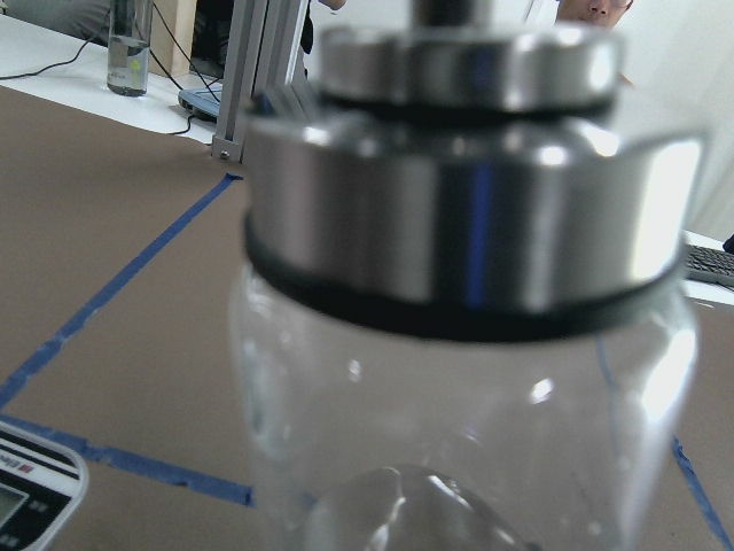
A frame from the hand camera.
point (179, 214) distance to camera ... 0.451m
viewer distance to point (181, 379) ... 0.296m
measured depth of point (39, 37) ... 1.130m
point (173, 522) observed depth ... 0.226m
point (185, 442) depth ... 0.262m
point (193, 377) range from camera ... 0.300m
lens-to-point (164, 385) distance ... 0.289m
Euclidean point (193, 377)–point (179, 214) ... 0.196m
